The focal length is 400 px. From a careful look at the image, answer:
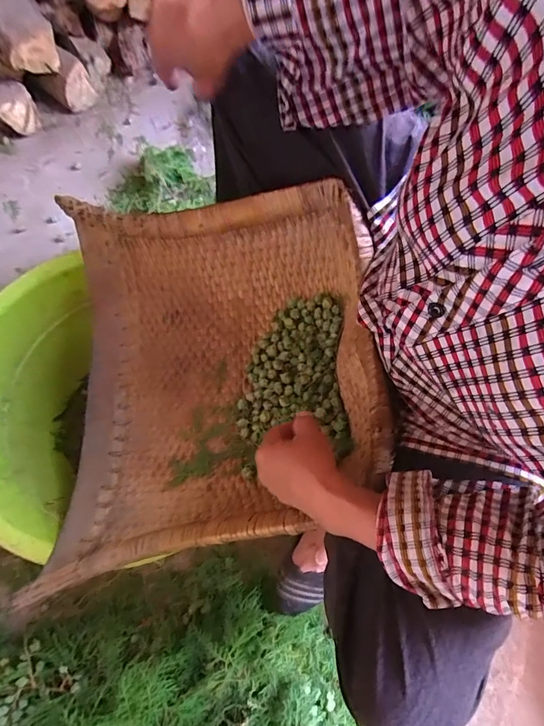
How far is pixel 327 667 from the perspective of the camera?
0.538 meters

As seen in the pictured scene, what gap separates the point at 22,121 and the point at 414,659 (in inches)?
47.64

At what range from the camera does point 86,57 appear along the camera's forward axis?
1.054 metres

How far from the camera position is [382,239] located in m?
0.448

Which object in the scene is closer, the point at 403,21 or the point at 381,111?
the point at 403,21

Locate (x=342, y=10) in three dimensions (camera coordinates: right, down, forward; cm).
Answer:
(6.4, -26.5, 35.3)

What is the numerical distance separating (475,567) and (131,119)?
1117 millimetres

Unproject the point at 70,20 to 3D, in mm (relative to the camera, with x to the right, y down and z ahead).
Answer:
(-386, -678, 1044)

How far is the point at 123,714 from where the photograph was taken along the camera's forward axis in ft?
1.701

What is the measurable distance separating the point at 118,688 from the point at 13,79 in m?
1.160

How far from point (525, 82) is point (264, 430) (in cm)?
41.7

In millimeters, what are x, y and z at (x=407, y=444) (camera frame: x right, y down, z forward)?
(144, 88, 383)

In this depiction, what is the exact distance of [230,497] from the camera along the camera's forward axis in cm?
49.5

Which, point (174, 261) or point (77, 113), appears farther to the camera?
point (77, 113)

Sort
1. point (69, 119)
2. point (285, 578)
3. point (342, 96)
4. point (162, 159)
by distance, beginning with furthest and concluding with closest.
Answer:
point (69, 119) > point (162, 159) > point (285, 578) > point (342, 96)

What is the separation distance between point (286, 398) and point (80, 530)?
0.999 feet

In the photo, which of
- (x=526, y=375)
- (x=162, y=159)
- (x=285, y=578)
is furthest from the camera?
(x=162, y=159)

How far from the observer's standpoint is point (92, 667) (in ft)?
1.948

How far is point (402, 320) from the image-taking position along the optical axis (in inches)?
12.27

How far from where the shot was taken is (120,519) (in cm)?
51.5

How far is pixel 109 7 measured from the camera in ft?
3.321

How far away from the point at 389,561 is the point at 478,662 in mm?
102

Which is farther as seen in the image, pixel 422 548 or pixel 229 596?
pixel 229 596
